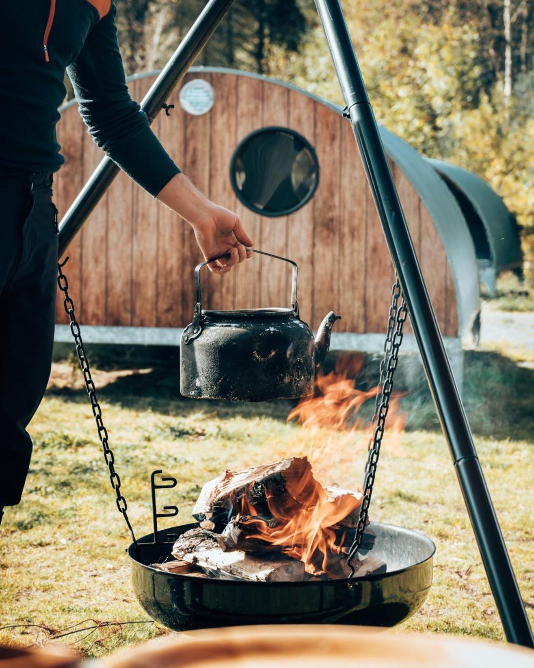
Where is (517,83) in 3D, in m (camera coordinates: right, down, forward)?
(7.33, -7.29, 24.77)

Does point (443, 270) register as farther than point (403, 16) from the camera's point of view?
No

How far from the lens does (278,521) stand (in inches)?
105

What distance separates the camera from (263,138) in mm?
8203

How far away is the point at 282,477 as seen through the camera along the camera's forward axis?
2.69 m

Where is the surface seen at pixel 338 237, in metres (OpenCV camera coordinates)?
(0.69, -0.93, 8.09)

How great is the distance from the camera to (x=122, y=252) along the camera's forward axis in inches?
331

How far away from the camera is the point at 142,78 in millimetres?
8049

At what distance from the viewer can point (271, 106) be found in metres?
8.12

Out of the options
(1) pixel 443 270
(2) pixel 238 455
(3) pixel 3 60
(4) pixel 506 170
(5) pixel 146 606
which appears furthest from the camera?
(4) pixel 506 170

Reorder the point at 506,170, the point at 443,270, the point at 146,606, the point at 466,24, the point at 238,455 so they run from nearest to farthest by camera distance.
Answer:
1. the point at 146,606
2. the point at 238,455
3. the point at 443,270
4. the point at 506,170
5. the point at 466,24

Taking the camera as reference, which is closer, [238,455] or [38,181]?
[38,181]

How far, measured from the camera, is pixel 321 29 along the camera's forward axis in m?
27.8

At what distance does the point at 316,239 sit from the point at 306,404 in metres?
5.00

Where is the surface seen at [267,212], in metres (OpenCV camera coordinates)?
(0.00, -1.18, 8.20)

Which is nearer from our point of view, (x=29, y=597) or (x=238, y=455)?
(x=29, y=597)

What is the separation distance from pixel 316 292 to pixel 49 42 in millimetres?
6196

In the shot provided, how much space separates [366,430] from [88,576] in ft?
11.6

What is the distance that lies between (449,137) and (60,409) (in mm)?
17535

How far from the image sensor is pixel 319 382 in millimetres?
3654

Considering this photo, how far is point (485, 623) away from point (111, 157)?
8.23ft

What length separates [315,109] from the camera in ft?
26.4

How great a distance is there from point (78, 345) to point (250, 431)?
4.50 m
